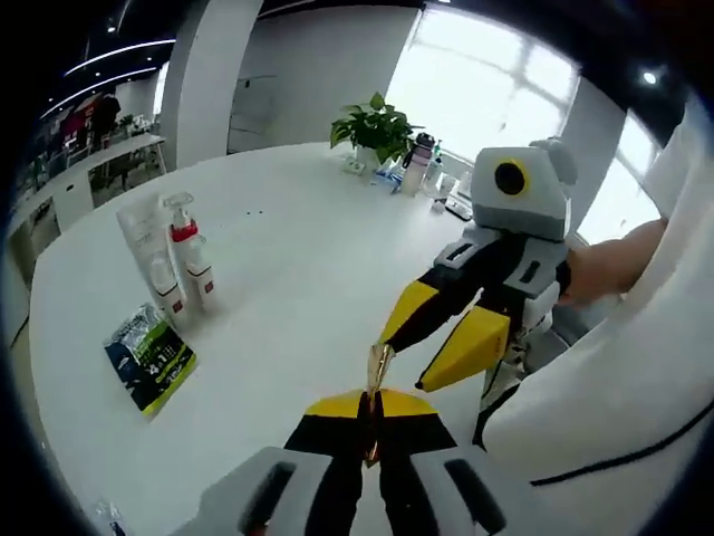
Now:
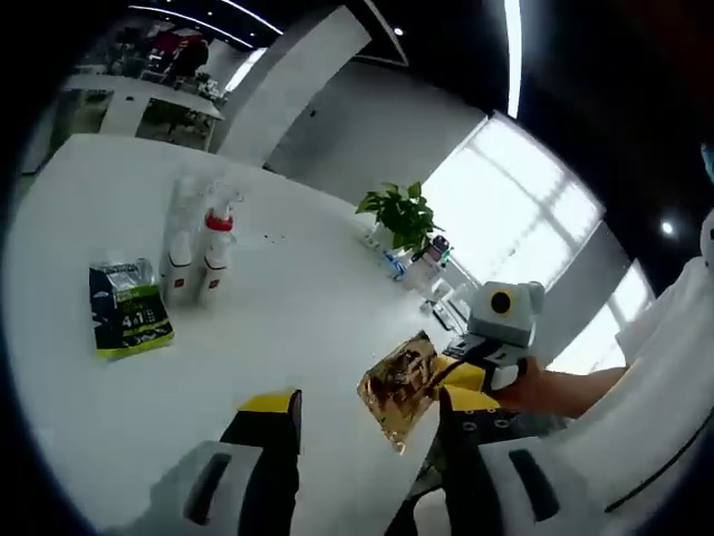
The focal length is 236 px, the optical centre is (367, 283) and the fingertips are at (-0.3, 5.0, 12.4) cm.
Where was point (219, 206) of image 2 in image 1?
[176, 216]
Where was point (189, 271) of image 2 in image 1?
[182, 290]
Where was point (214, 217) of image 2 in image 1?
[177, 229]
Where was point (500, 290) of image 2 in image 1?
[504, 161]
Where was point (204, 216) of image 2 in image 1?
[168, 234]
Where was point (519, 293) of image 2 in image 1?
[533, 159]
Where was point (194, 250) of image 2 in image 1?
[177, 268]
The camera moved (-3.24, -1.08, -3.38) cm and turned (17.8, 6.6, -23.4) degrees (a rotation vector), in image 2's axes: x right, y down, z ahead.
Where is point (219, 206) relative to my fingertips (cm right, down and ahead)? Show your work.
Same point in image 1: (176, 216)
Lens distortion: too large to triangulate
Estimated depth: about 24.4 cm
Right of the camera: about -18.8 cm
Down from the camera: about -9.8 cm
From the fingertips = (right, down, depth) - fingertips = (-18.8, -9.8, 24.4) - (-0.3, 5.0, 12.4) = (-18.5, -14.8, 12.0) cm
Between the fingers? no
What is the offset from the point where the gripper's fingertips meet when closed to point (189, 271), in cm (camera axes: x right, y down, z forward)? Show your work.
Same point in image 1: (182, 290)
Lens distortion: too large to triangulate
Estimated depth: about 23.9 cm
Right of the camera: about -22.9 cm
Down from the camera: about -1.5 cm
From the fingertips = (right, down, depth) - fingertips = (-22.9, -1.5, 23.9) - (-0.3, 5.0, 12.4) = (-22.6, -6.5, 11.5) cm
Between the fingers? no
